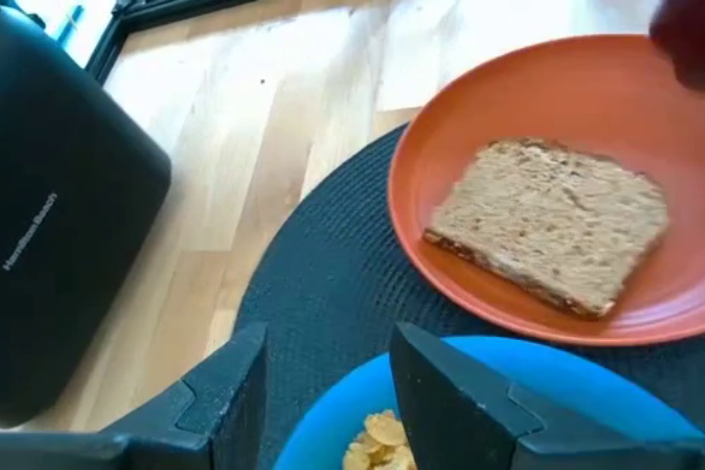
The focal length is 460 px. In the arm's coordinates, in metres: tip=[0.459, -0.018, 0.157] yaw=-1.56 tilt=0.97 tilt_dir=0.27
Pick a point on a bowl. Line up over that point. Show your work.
Bowl: at (317, 436)
Where the gripper would land: (416, 454)
Gap right in the picture: about -0.036 m
Gap up in the picture: about 0.000 m
Picture right, in the arm's axes = (cos(yaw), sin(yaw)) = (cos(-1.56), sin(-1.56)) = (0.011, -1.000)
Picture up, in the arm's axes = (-sin(yaw), cos(yaw)) = (1.000, 0.011)
Move = gap right * picture right + gap up * picture up = -0.036 * (0.011, -1.000) + 0.000 * (1.000, 0.011) = (0.000, 0.036) m
New position = tip + move = (0.459, -0.018) + (0.000, 0.036) = (0.459, 0.018) m
Length of the move = sqrt(0.000^2 + 0.036^2) = 0.036 m
Lined up to begin with (within 0.02 m)? 0.036 >= 0.02, so no
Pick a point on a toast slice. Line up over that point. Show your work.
Toast slice: at (549, 222)
Where the gripper would land: (416, 454)
Gap right in the picture: about 0.090 m
Gap up in the picture: about 0.107 m
Picture right, in the arm's axes = (cos(yaw), sin(yaw)) = (cos(-1.56), sin(-1.56)) = (0.011, -1.000)
Picture up, in the arm's axes = (-sin(yaw), cos(yaw)) = (1.000, 0.011)
Move = gap right * picture right + gap up * picture up = 0.090 * (0.011, -1.000) + 0.107 * (1.000, 0.011) = (0.108, -0.089) m
New position = tip + move = (0.459, -0.018) + (0.108, -0.089) = (0.567, -0.107) m
Length of the move = sqrt(0.108^2 + (-0.089)^2) = 0.140 m
Lined up to begin with (within 0.02 m)? 0.140 >= 0.02, so no
